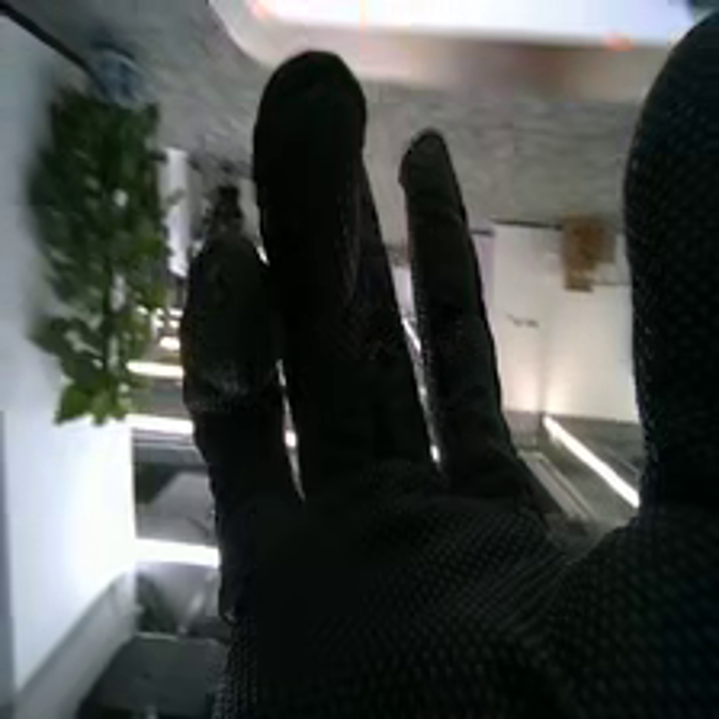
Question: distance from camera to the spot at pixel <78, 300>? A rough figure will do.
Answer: 1.20 metres

